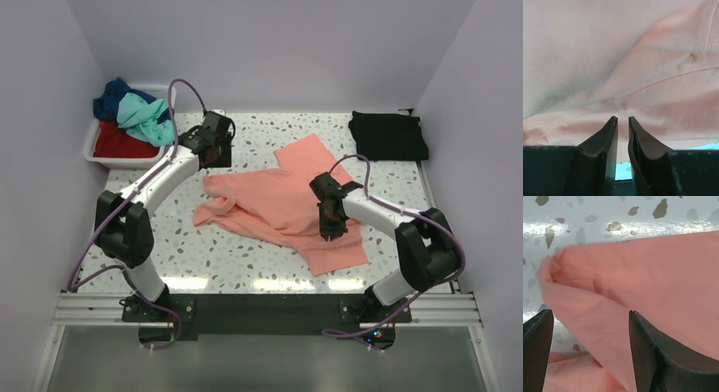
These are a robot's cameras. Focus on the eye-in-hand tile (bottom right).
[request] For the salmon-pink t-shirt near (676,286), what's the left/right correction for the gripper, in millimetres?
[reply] From here, 100 millimetres right.
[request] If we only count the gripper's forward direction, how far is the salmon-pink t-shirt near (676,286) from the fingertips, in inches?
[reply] Roughly 3.9 inches.
